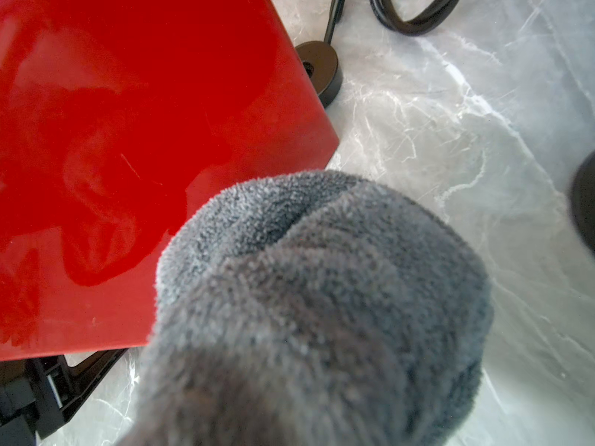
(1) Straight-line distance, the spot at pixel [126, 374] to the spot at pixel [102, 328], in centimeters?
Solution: 16.2 centimeters
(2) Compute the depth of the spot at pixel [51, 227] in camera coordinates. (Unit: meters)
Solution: 0.083 meters
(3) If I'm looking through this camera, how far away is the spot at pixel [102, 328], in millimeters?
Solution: 112 millimeters
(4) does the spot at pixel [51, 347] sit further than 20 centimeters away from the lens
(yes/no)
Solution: No
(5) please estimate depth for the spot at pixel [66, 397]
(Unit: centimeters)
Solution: 17.1 centimeters
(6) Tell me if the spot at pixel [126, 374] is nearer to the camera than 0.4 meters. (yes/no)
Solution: Yes
